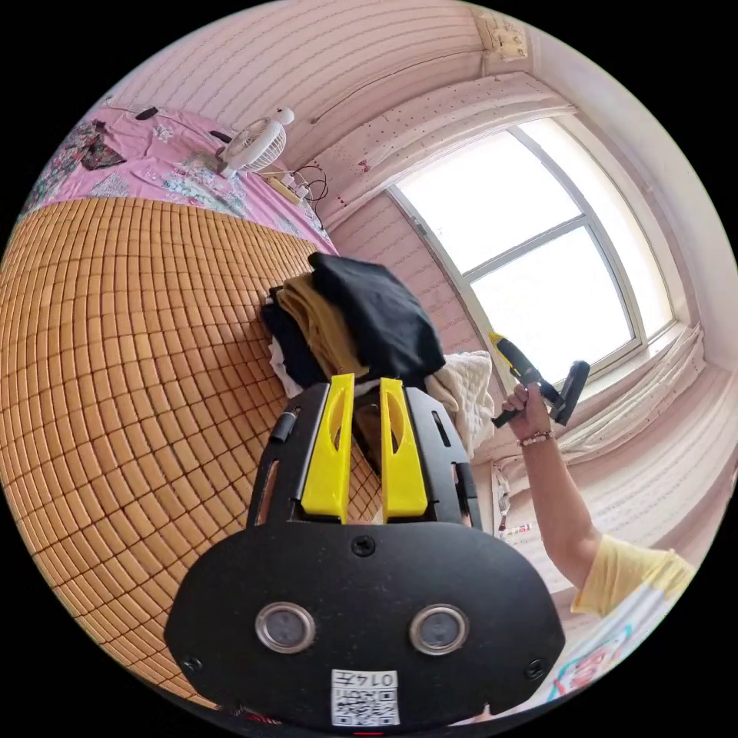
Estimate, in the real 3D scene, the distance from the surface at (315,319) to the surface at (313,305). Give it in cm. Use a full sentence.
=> The surface at (313,305) lies at a distance from the surface at (315,319) of about 1.9 cm.
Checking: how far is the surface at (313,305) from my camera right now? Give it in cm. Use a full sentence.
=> The depth of the surface at (313,305) is 27.1 cm.
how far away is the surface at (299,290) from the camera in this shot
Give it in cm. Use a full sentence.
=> The camera sees the surface at (299,290) at a depth of 27.7 cm.
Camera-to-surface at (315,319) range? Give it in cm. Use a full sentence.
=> The depth of the surface at (315,319) is 27.6 cm.
